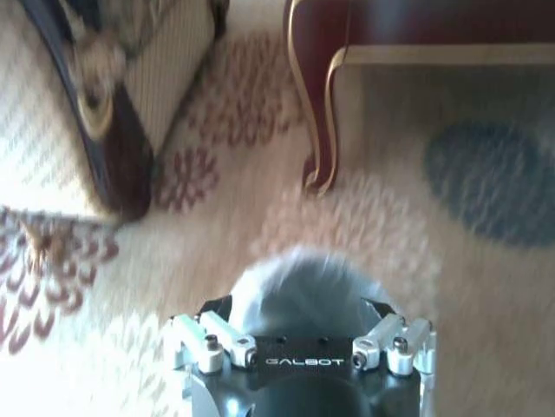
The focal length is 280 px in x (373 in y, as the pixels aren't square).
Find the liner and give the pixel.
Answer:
(303, 281)

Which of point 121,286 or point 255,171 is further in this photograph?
point 255,171

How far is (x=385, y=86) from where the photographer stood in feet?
3.348

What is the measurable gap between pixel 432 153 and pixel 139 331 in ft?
2.875

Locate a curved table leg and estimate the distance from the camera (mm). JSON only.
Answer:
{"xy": [316, 130], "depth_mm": 692}

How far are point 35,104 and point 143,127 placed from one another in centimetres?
24.0

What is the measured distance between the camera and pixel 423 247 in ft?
2.293

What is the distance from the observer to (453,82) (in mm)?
994

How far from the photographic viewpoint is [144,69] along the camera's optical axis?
75.4cm

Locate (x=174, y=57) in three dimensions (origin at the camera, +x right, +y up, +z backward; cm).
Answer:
(-34.5, 36.8, -90.2)

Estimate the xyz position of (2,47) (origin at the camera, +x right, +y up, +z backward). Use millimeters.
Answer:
(-514, 224, -516)

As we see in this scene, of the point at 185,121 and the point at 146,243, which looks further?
the point at 185,121

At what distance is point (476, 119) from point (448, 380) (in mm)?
650

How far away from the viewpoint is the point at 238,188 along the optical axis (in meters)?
0.853

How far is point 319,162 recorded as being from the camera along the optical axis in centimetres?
75.4

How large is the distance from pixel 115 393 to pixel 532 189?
1082 millimetres

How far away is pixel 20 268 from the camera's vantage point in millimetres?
769

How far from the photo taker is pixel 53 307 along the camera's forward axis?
2.306 ft

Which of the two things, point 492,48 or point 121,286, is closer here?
point 492,48
